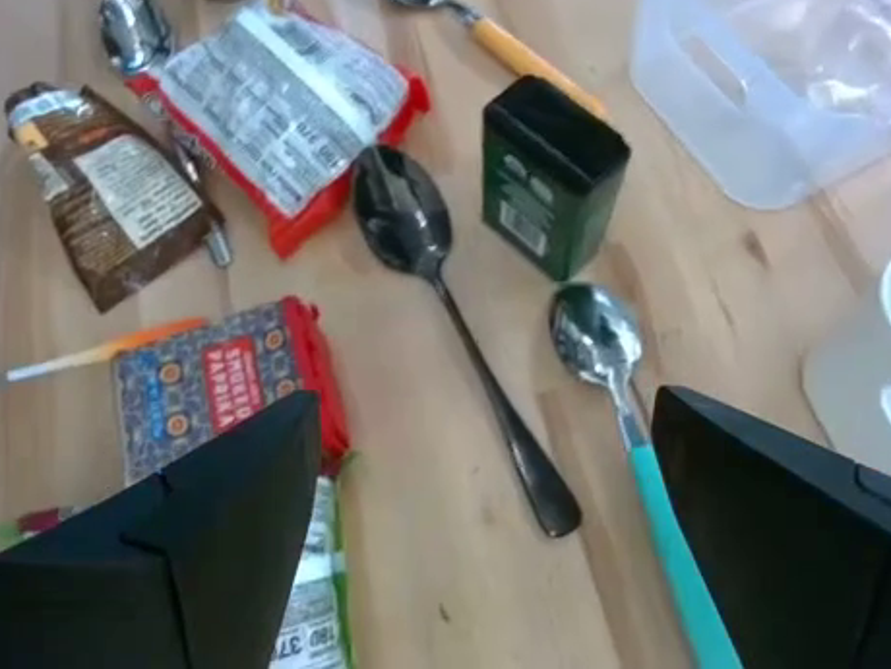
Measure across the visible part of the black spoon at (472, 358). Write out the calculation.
Actual size ≈ 20.3 cm
Endpoints: (367, 147), (561, 536)
Apparent size = √((561 - 367)² + (536 - 147)²) = 435 px
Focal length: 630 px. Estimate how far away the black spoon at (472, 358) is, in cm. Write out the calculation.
Distance = focal length · actual size / apparent size = 630 · 20.3 / 435 = 29.4 cm
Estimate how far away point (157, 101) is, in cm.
33.2
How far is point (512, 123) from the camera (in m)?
0.25
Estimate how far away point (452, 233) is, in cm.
32.5
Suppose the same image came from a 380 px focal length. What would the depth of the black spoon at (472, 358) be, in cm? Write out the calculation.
Distance = focal length · actual size / apparent size = 380 · 20.3 / 435 = 17.7 cm
